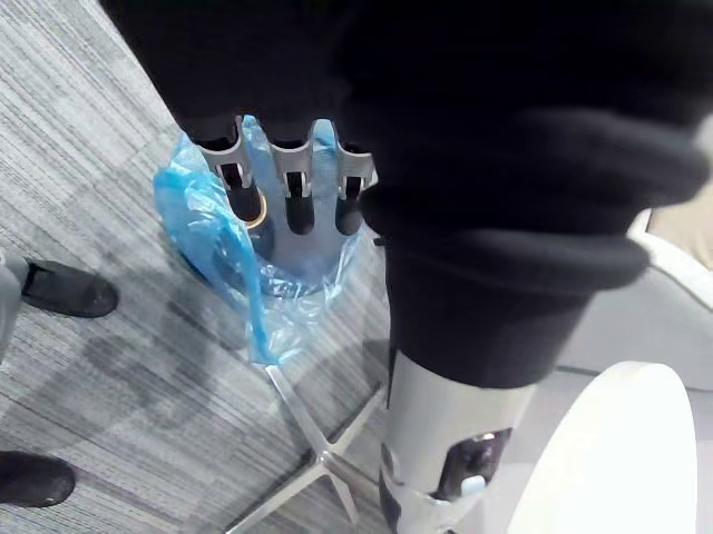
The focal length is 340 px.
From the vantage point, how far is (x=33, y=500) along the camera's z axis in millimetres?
447

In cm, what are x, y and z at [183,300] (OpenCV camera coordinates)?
(-30.4, 3.9, 56.5)

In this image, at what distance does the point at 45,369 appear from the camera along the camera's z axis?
46.4cm

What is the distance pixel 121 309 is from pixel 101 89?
1.072 ft

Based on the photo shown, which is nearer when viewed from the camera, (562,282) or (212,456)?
(562,282)

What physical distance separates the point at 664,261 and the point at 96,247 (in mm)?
782

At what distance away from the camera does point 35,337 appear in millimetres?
458

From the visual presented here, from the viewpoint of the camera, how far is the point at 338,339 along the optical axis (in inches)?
29.01

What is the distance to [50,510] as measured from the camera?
0.468 m

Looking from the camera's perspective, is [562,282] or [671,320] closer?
[562,282]

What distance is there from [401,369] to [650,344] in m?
0.725

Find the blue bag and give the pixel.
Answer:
(217,249)

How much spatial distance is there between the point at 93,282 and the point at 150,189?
0.162 meters

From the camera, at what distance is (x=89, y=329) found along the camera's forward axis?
494 millimetres

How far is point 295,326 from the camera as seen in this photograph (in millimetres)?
408

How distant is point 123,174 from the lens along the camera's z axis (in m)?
0.510

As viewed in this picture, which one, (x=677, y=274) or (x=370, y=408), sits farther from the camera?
(x=370, y=408)

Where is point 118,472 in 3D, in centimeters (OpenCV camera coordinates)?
(-37.9, 30.0, 51.7)
